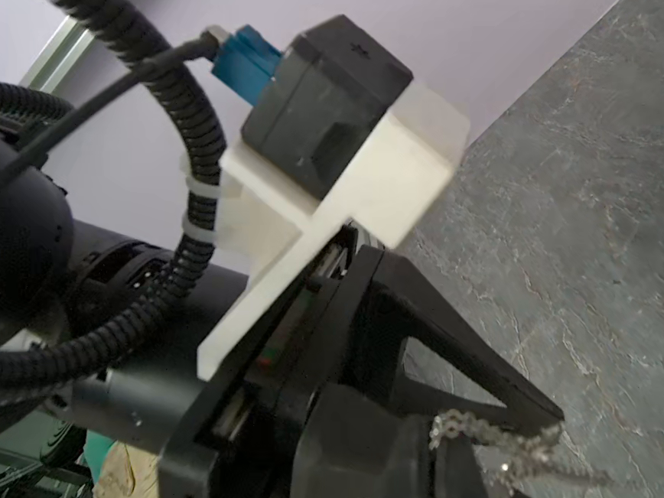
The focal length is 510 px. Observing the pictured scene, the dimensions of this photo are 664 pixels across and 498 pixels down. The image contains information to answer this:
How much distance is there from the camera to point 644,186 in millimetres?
369

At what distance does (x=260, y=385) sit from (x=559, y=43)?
1.882 feet

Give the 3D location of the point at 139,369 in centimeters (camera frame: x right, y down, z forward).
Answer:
(-5.3, 3.0, 16.9)

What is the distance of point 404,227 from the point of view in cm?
11.8

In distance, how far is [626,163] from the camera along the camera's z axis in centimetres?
39.3

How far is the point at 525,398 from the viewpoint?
0.165 meters

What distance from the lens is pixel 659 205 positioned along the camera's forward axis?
0.354 meters

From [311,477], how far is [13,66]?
0.594 m

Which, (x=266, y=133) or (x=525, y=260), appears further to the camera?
(x=525, y=260)

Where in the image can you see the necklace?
(488,439)

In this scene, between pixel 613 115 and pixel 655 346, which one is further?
pixel 613 115

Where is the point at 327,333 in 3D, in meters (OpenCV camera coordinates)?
(0.000, 0.023, 0.164)

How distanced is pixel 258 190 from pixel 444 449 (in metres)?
0.067

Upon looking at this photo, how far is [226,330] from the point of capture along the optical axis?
15.1 centimetres

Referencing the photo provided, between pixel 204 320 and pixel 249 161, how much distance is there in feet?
0.209

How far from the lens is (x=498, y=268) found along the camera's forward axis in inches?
18.24

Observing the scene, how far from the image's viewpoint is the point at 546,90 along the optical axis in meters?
0.516

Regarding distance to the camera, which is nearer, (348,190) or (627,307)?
(348,190)
